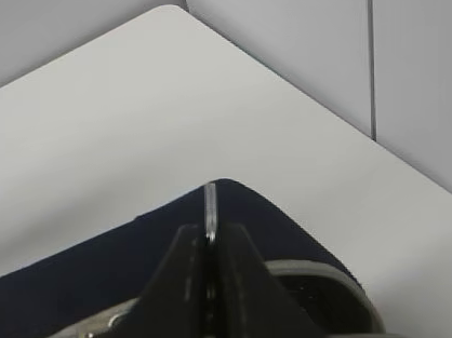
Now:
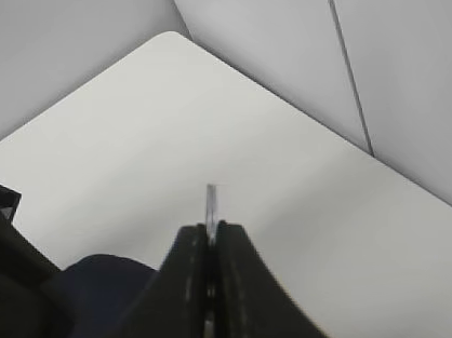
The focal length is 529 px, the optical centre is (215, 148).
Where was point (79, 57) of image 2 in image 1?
[76, 18]
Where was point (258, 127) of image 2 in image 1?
[263, 107]
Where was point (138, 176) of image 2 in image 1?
[140, 142]
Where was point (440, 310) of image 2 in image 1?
[439, 284]
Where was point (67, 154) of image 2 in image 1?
[61, 114]
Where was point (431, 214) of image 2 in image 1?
[432, 199]
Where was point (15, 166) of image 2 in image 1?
[4, 121]
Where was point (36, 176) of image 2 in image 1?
[27, 132]
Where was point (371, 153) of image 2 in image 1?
[373, 141]
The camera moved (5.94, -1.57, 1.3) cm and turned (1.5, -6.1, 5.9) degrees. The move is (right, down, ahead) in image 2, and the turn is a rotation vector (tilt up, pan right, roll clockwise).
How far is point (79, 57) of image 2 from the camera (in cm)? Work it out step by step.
In image 1: (76, 18)
Lens distortion: small
Without the rotation = (76, 18) rotated by (-1.5, 6.1, -5.9) degrees = (124, 47)
Shift in x = 124 − 79 = 45 px
Pixels from centre = 124 − 215 = -91 px
Depth = (focal length × move right − pixels from centre × move ahead) / shift = (529 × 5.94 − (-91) × 1.3) / 45 = (3142.26 − (-118.3)) / 45 = 3260.56 / 45 = 72.5 cm
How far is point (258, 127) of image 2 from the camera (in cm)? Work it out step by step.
In image 1: (263, 107)
Lens distortion: small
Without the rotation = (263, 107) rotated by (-1.5, 6.1, -5.9) degrees = (316, 113)
Shift in x = 316 − 258 = 58 px
Pixels from centre = 316 − 215 = 101 px
Depth = (focal length × move right − pixels from centre × move ahead) / shift = (529 × 5.94 − 101 × 1.3) / 58 = (3142.26 − 131.3) / 58 = 3010.96 / 58 = 51.9 cm
